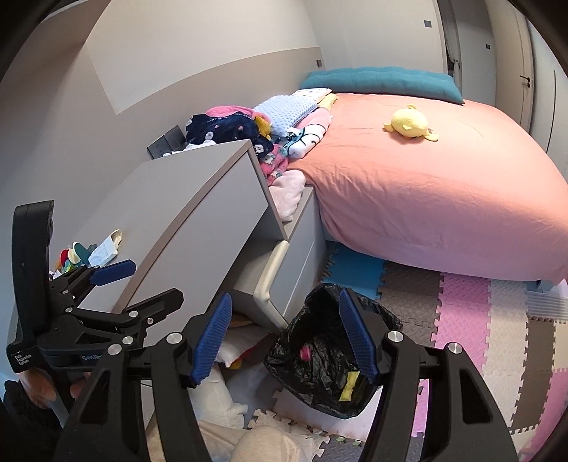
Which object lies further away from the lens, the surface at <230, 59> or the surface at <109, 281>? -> The surface at <230, 59>.
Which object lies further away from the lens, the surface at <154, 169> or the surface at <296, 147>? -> The surface at <296, 147>.
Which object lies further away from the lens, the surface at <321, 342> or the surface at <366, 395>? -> The surface at <321, 342>.
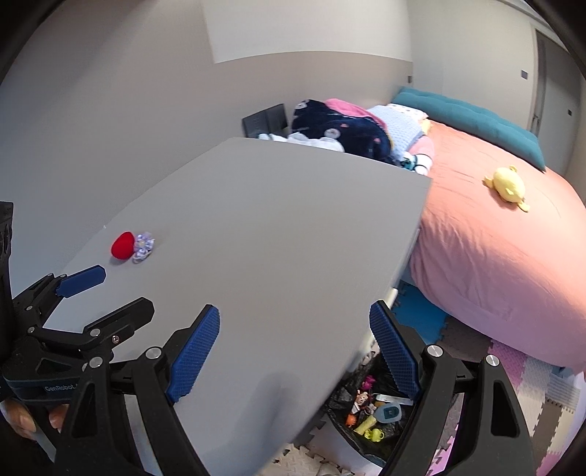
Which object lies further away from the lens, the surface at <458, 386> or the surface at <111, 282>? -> The surface at <111, 282>.
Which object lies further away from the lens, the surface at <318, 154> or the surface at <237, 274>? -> The surface at <318, 154>.
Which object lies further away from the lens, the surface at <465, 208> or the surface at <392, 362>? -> The surface at <465, 208>.
